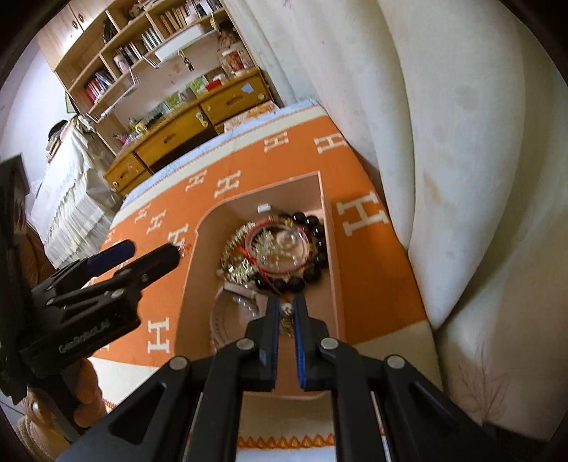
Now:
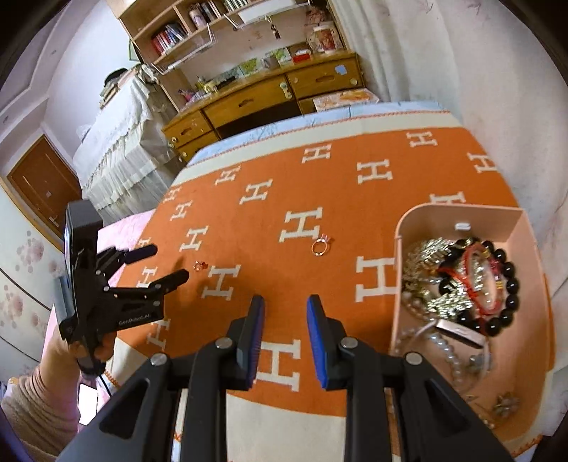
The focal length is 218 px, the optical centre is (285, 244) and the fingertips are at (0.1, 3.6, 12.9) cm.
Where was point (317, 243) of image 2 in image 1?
[181, 250]
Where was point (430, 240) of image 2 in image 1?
[241, 226]
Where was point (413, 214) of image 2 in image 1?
[215, 212]
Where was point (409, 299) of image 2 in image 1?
[222, 274]
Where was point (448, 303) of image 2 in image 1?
[240, 271]
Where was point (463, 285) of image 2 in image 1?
[248, 255]
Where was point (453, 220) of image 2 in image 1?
[254, 205]
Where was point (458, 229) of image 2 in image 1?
[260, 212]
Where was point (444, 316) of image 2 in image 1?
[239, 281]
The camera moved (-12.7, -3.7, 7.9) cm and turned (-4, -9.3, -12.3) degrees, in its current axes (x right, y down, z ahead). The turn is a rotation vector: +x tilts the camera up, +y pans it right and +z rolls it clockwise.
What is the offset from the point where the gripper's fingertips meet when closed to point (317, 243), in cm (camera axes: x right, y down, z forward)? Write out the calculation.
Same point in image 1: (181, 250)
Lens distortion: too large to triangulate
Estimated depth ≈ 22.3 cm
Right of the camera = (x - centre x) * depth / focal length = (317 - 285) * 22.3 / 218 = 3.3 cm
Down from the camera = (y - centre y) * depth / focal length = (243 - 244) * 22.3 / 218 = -0.1 cm
Offset = (right, down, depth) - fingertips = (3.3, -0.1, 22.3) - (0.1, 3.6, 12.9) = (3.2, -3.7, 9.4) cm
Would the fingertips close on that exact spot? no
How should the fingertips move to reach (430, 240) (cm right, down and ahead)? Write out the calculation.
Same point in image 1: (241, 226)
Lens distortion: too large to triangulate
Estimated depth ≈ 15.9 cm
Right of the camera ≈ 12.6 cm
Down from the camera ≈ -0.4 cm
Offset = (right, down, depth) - fingertips = (12.6, -0.4, 15.9) - (0.1, 3.6, 12.9) = (12.5, -4.0, 3.0) cm
Would the fingertips close on that exact spot? no
